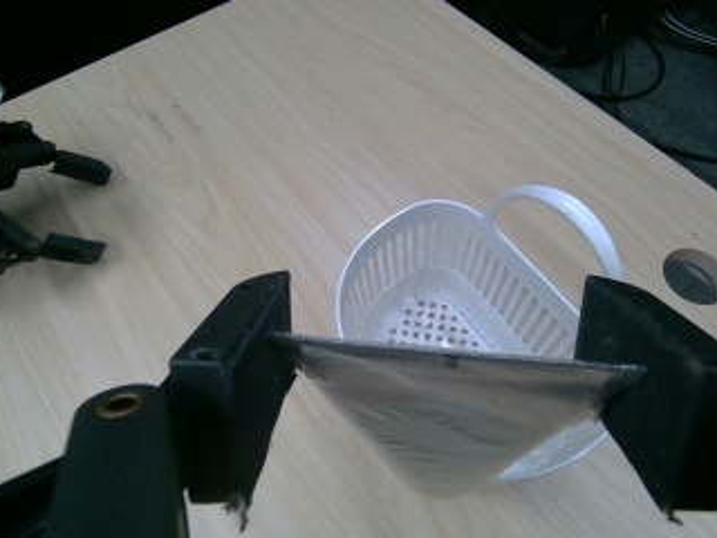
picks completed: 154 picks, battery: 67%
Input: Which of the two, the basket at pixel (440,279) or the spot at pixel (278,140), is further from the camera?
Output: It would be the spot at pixel (278,140).
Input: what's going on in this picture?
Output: a black gripper is holding a flat silvery packet over a white plastic basket on a light wood table, with part of another black gripper off to the left.
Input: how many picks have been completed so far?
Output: 154 picks have been completed.
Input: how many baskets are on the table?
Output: just one
